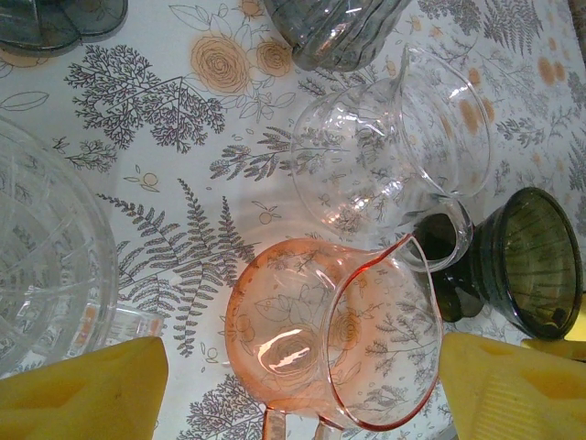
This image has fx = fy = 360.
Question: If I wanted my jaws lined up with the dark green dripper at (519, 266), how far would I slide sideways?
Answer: Right by 7.3 in.

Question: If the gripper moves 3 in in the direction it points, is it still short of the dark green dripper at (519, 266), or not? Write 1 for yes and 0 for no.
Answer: 1

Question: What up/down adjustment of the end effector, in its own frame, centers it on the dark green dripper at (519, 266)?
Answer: Down by 3.7 in.

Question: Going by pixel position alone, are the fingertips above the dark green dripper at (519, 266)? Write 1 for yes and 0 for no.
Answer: 0.

